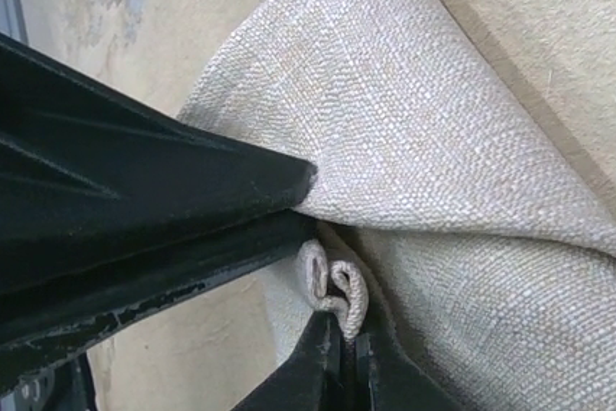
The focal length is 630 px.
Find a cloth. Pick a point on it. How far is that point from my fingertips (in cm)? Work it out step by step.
Where the fingertips would meet: pixel (350, 317), depth ≈ 15.0 cm
Cloth: pixel (538, 301), depth ≈ 10.2 cm
Ahead = object depth - fingertip depth = 10.2 - 15.0 = -4.8 cm
Right of the fingertips ≈ 3.1 cm
Down from the fingertips ≈ -0.7 cm
Distance = √(ahead² + right² + down²) = √((-4.8)² + 3.1² + (-0.7)²) = 5.8 cm
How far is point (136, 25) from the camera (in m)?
0.283
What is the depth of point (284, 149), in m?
0.133
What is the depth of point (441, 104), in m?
0.115
